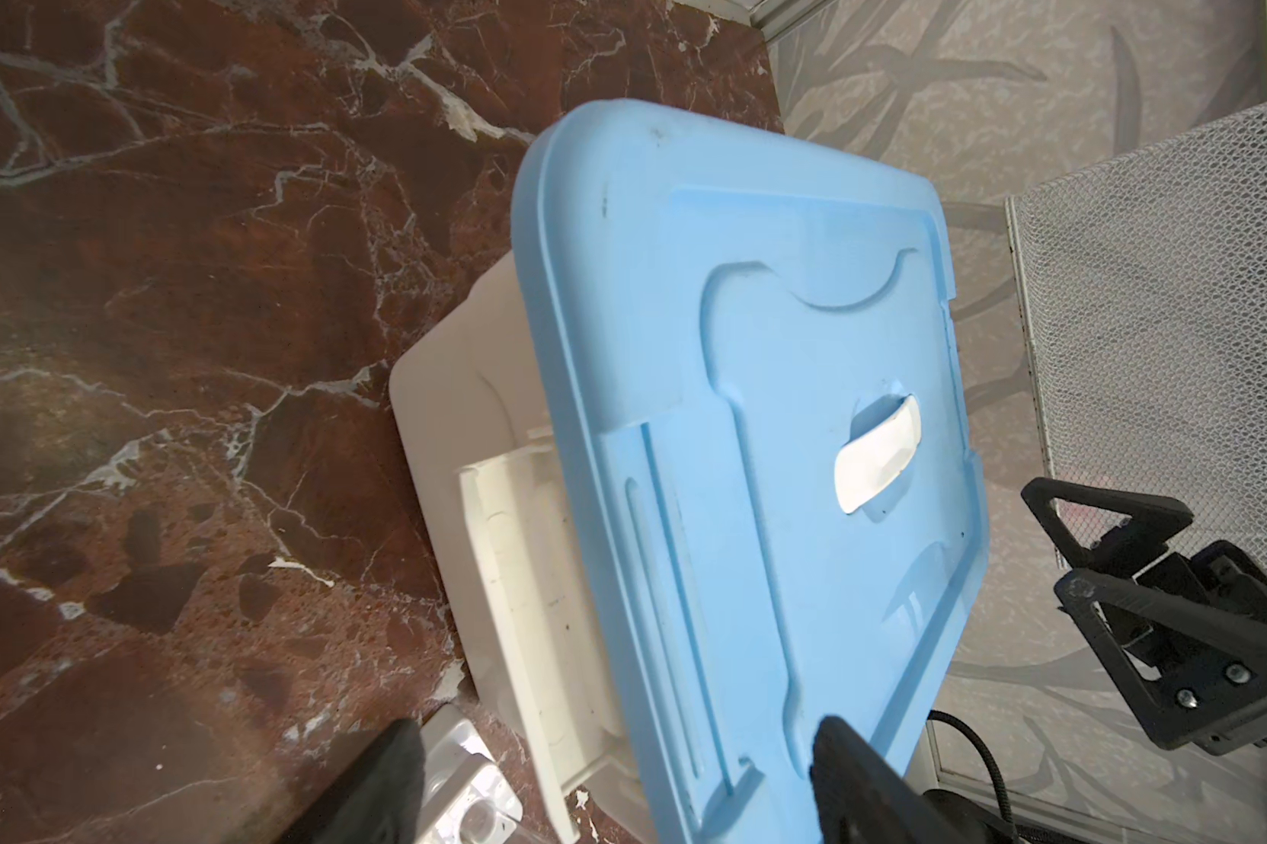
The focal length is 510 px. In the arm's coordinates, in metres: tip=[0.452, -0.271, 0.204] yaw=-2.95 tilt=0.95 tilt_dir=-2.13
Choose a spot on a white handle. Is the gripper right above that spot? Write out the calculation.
White handle: at (878, 455)
Spot straight below the gripper: (318, 634)
Offset right in the picture ≈ 0.163 m
Offset up in the picture ≈ 0.071 m
Picture right, in the arm's axes = (cos(yaw), sin(yaw)) = (cos(-2.95), sin(-2.95)) = (-0.982, -0.190)
Picture up, in the arm's axes = (-sin(yaw), cos(yaw)) = (0.190, -0.982)
Move = offset right × picture right + offset up × picture up = 0.163 × (-0.982, -0.190) + 0.071 × (0.190, -0.982) = (-0.147, -0.101) m
New position = tip + move = (0.452, -0.271) + (-0.147, -0.101) = (0.305, -0.372) m
Distance to move = √((-0.147)² + (-0.101)²) = 0.178 m
Lined up (within 0.02 m)? 0.178 ≥ 0.02, so no
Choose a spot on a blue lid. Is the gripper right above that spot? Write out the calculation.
Blue lid: at (736, 264)
Spot straight below the gripper: (318, 634)
Offset right in the picture ≈ 0.058 m
Offset up in the picture ≈ 0.115 m
Picture right, in the arm's axes = (cos(yaw), sin(yaw)) = (cos(-2.95), sin(-2.95)) = (-0.982, -0.190)
Picture up, in the arm's axes = (-sin(yaw), cos(yaw)) = (0.190, -0.982)
Move = offset right × picture right + offset up × picture up = 0.058 × (-0.982, -0.190) + 0.115 × (0.190, -0.982) = (-0.035, -0.124) m
New position = tip + move = (0.452, -0.271) + (-0.035, -0.124) = (0.417, -0.395) m
Distance to move = √((-0.035)² + (-0.124)²) = 0.129 m
Lined up (within 0.02 m)? 0.129 ≥ 0.02, so no
